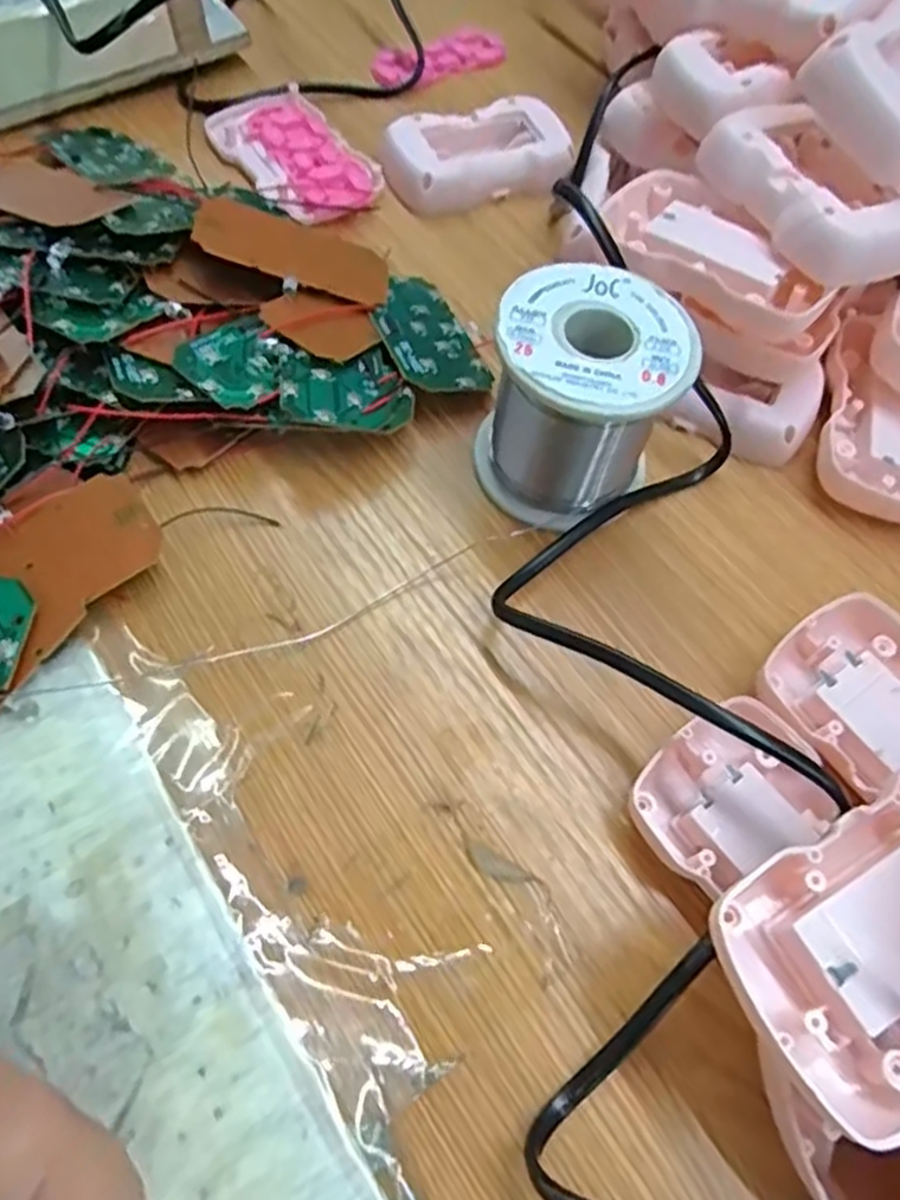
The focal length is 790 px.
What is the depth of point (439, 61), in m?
0.41
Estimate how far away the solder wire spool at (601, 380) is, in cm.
26.5
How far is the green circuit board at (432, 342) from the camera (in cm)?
30.8
